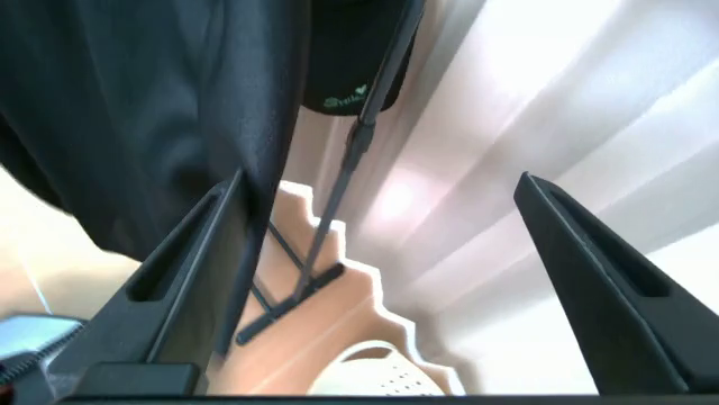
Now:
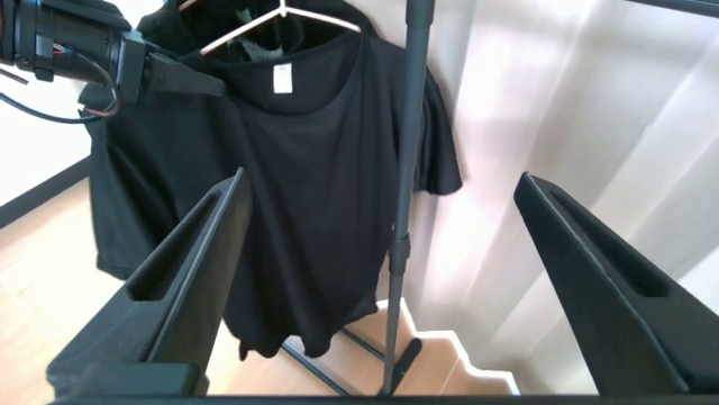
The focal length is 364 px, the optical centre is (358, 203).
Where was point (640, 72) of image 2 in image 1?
[680, 40]
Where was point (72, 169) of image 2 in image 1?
out of view
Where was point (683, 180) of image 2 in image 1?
[659, 176]
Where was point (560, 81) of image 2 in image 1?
[593, 26]
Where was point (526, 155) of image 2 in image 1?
[521, 103]
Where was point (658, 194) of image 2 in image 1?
[629, 183]
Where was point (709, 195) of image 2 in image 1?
[674, 198]
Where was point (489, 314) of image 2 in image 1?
[417, 260]
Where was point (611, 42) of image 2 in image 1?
out of view
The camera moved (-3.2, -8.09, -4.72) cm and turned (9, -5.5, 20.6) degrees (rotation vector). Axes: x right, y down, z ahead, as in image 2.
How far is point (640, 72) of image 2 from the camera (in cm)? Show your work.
Same point in image 1: (680, 40)
Lens distortion: small
With the camera's turn undone = (680, 40) rotated by (-9, 5.5, -20.6) degrees = (646, -13)
Parallax in y = -13 - 72 = -85 px
Pixels from centre = -13 - 203 = -216 px
Depth = (focal length × move down - pixels from centre × move ahead) / parallax = (364 × (-8.09) - (-216) × (-4.72)) / (-85) = (-2944.76 - 1019.52) / (-85) = -3964.28 / (-85) = 46.6 cm
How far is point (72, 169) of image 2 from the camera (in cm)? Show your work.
Same point in image 1: out of view, so can't triangulate
Depth by eye ≈ 168.3 cm
